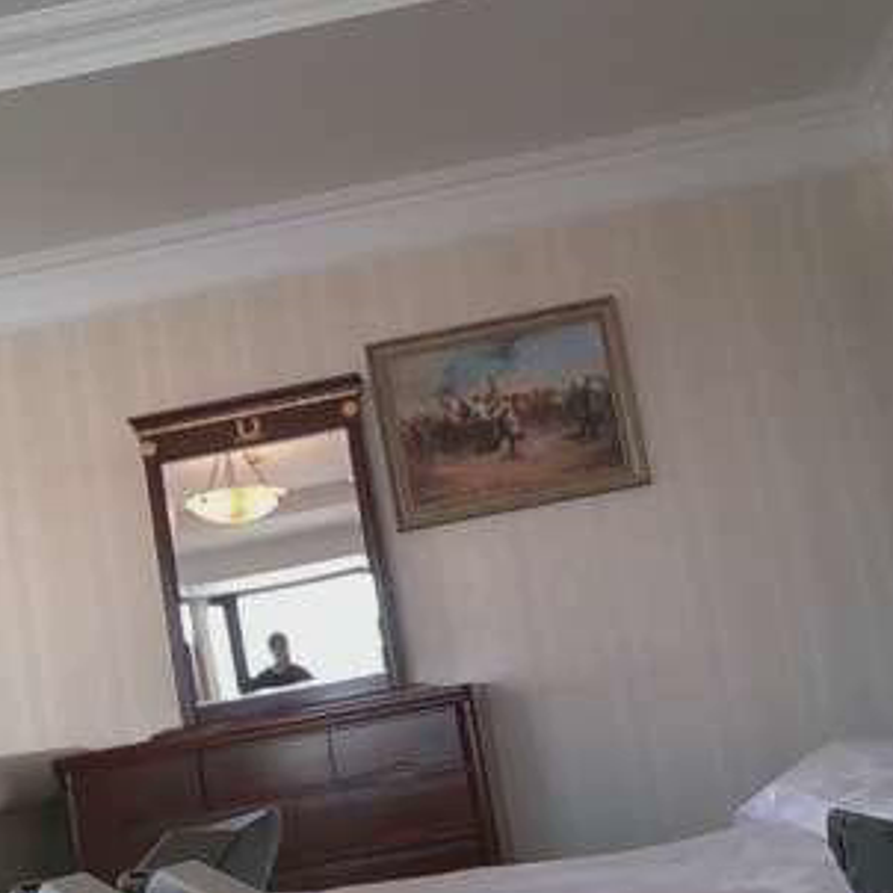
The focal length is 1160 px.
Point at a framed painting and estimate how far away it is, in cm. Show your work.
Position in the image: (504, 412)
Edges: (383, 437), (630, 389)
Size in pixels = sqrt((630 - 383)^2 + (437 - 389)^2) = 252 px
Actual size ≈ 77.9 cm
Distance from the camera = focal length * actual size / size in pixels = 1160 * 77.9 / 252 = 358.6 cm
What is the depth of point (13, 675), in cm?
362.3
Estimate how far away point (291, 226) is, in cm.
370.5
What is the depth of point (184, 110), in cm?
302.0
